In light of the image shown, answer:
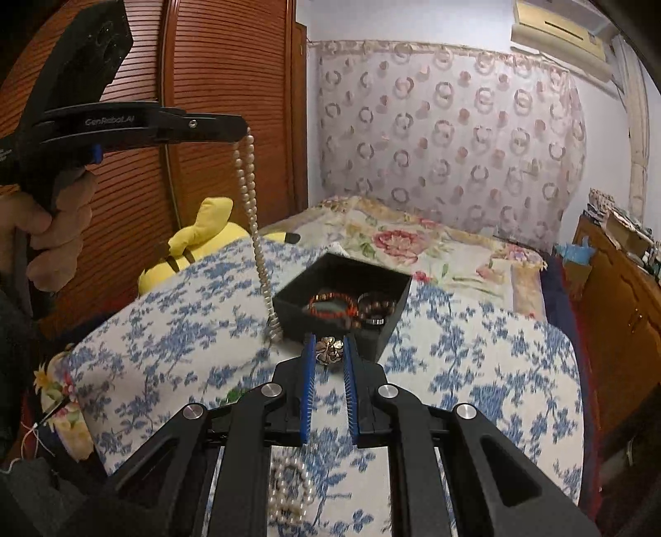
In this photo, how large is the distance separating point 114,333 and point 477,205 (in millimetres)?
2199

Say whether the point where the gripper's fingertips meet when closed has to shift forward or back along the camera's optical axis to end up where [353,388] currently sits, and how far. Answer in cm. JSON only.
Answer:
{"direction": "back", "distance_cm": 4.5}

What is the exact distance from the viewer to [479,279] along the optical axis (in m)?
0.90

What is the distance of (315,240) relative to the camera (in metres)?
1.08

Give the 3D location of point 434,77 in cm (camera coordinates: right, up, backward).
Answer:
(80.6, 154.0, -136.2)

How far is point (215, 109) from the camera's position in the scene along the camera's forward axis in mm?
777

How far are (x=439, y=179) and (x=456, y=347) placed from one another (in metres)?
1.89

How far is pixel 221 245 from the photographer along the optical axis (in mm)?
701

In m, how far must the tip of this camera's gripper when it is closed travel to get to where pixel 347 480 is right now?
0.14

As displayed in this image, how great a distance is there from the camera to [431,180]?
6.002ft

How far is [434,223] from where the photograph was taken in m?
1.33

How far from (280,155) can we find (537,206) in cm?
188.9

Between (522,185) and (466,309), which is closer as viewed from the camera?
(466,309)

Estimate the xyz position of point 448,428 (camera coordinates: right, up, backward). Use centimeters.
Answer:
(3.8, -4.8, -6.5)

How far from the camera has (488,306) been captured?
1.129 ft

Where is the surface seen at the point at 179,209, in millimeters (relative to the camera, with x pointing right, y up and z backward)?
(-565, 263, -815)

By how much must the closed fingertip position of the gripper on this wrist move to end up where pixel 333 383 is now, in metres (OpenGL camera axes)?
(0.003, -0.074, -0.122)

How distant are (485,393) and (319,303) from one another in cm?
24.3

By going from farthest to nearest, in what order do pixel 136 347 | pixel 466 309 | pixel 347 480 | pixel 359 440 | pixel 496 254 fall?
pixel 496 254
pixel 466 309
pixel 136 347
pixel 347 480
pixel 359 440

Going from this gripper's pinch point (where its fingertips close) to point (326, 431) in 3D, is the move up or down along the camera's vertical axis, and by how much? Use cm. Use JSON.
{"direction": "down", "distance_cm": 10.5}

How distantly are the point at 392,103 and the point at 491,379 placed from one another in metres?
2.10

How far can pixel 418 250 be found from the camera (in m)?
1.09

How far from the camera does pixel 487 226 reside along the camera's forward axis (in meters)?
1.76

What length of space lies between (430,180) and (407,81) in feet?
2.82

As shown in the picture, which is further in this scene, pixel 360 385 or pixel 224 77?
pixel 224 77

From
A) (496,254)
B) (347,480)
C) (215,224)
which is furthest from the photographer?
(496,254)

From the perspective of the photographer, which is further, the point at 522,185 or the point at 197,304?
the point at 522,185
